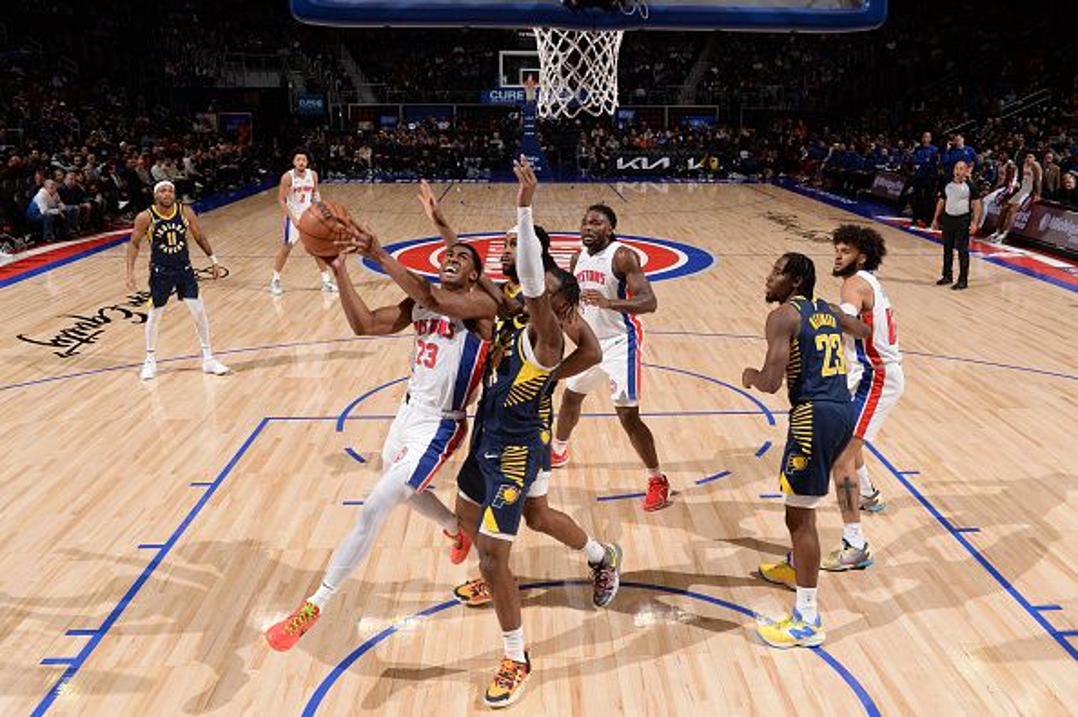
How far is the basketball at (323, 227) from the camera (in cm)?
425.0
